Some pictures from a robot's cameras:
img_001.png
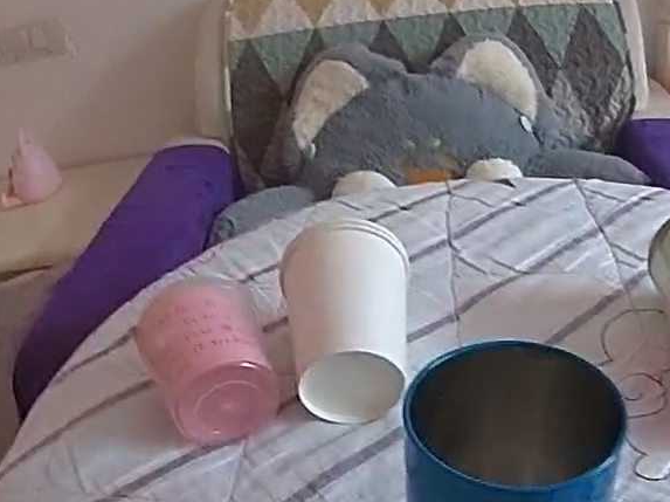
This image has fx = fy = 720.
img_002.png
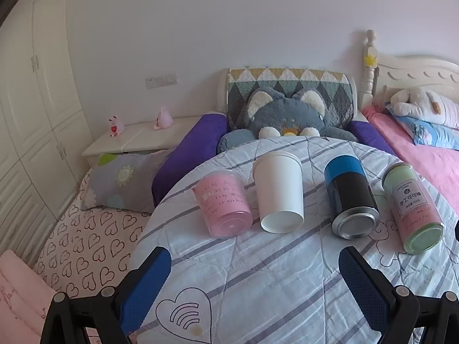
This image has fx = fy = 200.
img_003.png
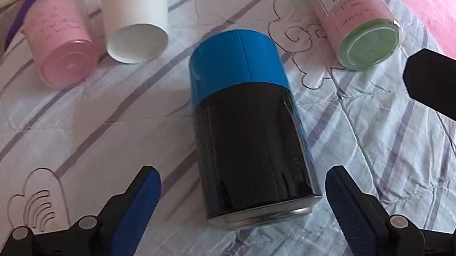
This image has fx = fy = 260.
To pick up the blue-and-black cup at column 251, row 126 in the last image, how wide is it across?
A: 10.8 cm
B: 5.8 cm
B: 5.8 cm
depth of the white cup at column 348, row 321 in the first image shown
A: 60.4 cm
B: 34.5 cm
B: 34.5 cm
